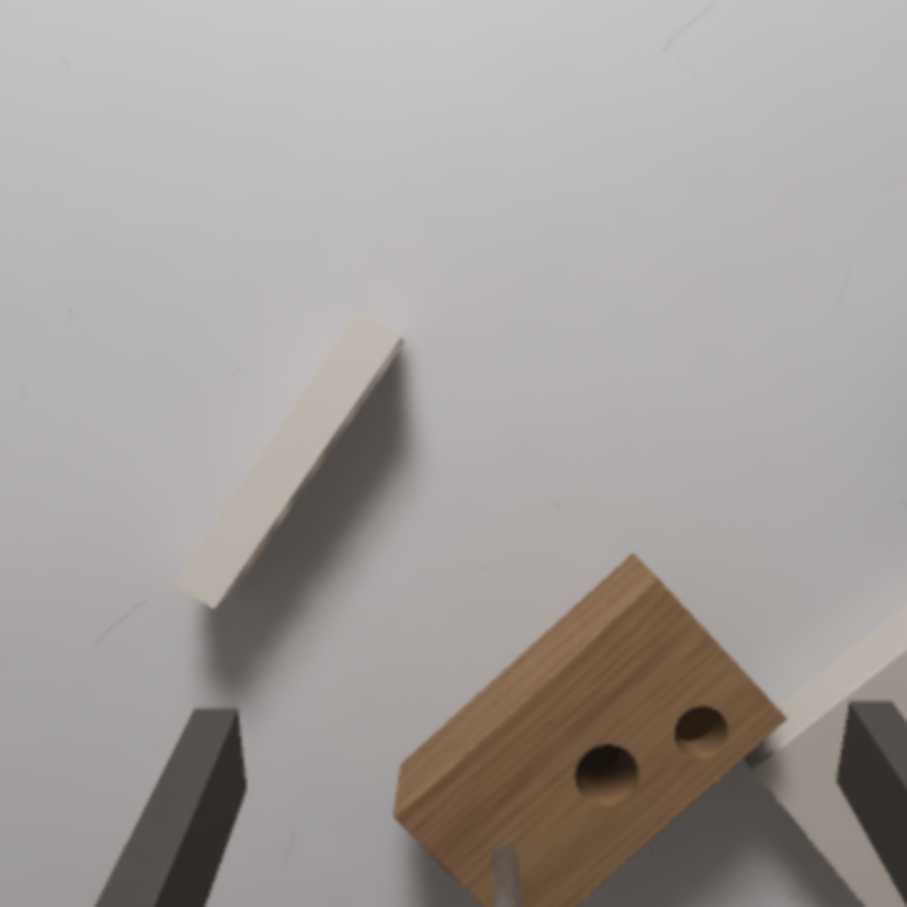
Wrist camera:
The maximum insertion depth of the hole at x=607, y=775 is 2.0 cm.
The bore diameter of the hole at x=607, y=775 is 1.5 cm.
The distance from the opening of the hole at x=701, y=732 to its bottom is 1.0 cm.
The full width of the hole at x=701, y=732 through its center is 1.3 cm.
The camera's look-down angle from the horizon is 85°.
